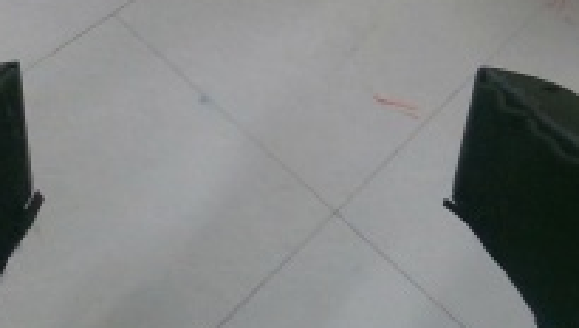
The estimated depth of point (492, 179) from the camera is one hundred three millimetres.
Relative to the camera, point (196, 176) sits at a depth of one hundred sixty-five millimetres.
A straight line from point (552, 46) to point (300, 236) would be one hundred ten millimetres long.
The range from the camera to point (552, 46) is two hundred eleven millimetres.
The camera is separated from point (320, 292) by one hundred fifty-six millimetres.
Given point (566, 108) and point (148, 213), the farther one from the lens is point (148, 213).
